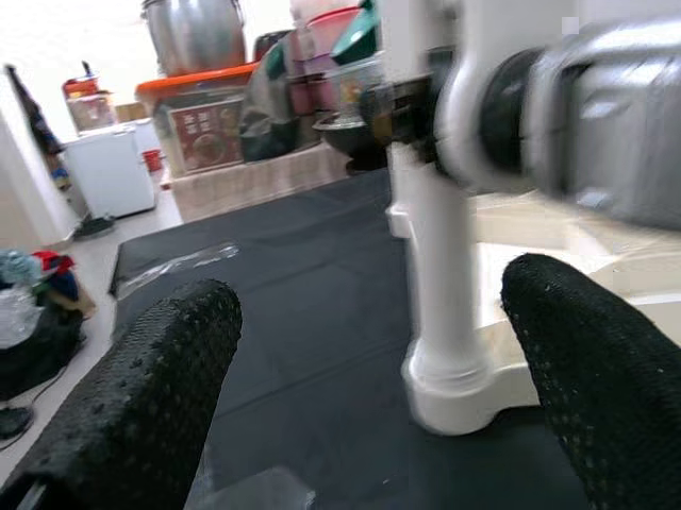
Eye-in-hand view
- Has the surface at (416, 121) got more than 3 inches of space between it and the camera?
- Yes.
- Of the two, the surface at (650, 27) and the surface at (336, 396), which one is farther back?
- The surface at (336, 396).
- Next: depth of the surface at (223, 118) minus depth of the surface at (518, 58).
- Approximately 42.5 inches.
